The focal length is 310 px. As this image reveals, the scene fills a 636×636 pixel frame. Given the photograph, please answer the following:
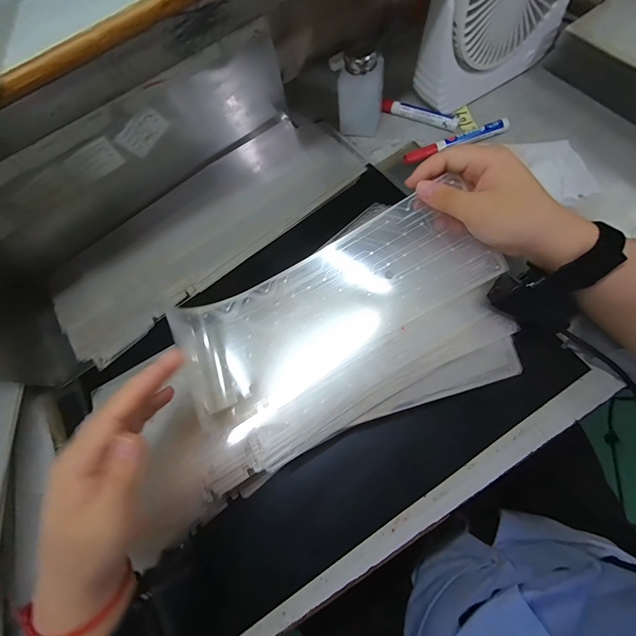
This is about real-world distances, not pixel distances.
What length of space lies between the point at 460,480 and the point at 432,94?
48.0 centimetres

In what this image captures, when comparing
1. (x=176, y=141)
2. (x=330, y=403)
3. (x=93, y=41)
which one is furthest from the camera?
(x=176, y=141)

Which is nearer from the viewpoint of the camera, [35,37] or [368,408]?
[35,37]

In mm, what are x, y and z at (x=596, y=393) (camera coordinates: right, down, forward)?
(276, 75, 305)

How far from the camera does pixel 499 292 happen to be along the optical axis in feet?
0.976

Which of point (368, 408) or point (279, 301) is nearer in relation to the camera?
point (368, 408)

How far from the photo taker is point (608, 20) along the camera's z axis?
398 millimetres

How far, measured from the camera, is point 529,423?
0.303 m

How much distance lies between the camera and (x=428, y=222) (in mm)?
307

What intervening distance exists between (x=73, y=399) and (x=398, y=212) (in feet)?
1.478

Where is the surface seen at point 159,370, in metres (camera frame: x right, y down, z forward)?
(-0.109, 0.036, 0.211)

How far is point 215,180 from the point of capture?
528mm

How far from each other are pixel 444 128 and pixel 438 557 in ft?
1.952

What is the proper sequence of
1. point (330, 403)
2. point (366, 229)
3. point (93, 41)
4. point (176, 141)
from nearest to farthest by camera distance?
1. point (93, 41)
2. point (330, 403)
3. point (366, 229)
4. point (176, 141)

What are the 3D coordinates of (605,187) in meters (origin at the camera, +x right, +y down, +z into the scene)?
(0.353, -0.160, 0.378)

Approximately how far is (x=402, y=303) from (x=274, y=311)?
0.133 meters

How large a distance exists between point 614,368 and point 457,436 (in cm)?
16.6

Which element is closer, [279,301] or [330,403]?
[330,403]

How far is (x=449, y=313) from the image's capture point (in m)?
0.310

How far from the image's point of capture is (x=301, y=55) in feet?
1.826

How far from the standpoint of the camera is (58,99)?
0.196m

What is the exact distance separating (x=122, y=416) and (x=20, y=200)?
346 millimetres

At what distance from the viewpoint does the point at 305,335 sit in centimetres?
31.2
